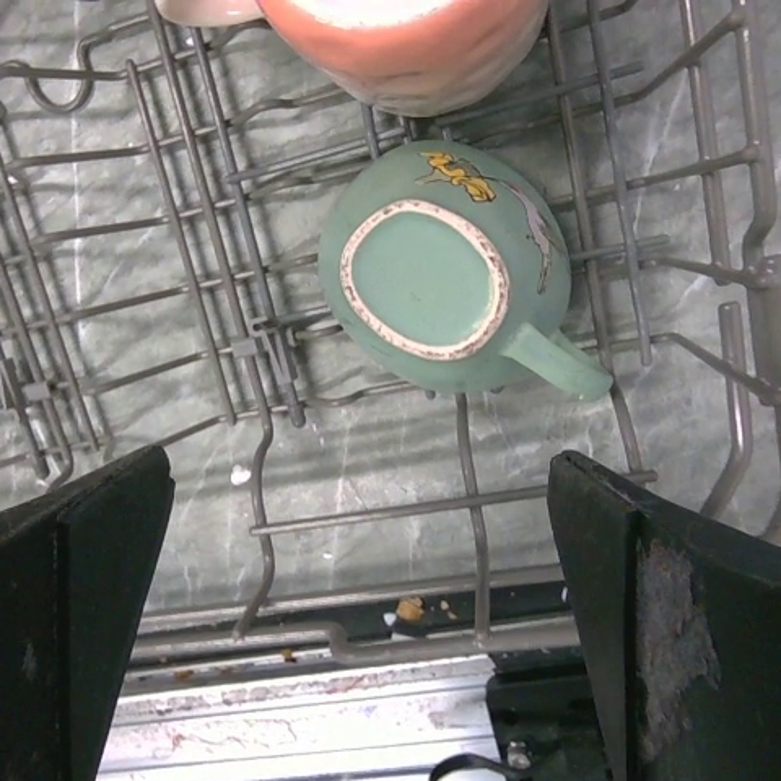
(1) If the image were mistakenly rotated 180 degrees, which side of centre would the dish rack near (39, 391) land on, left or right?
Solution: right
(2) If you had to point to where the dish rack near (39, 391) isn't, would you point left or right of centre?
Solution: right
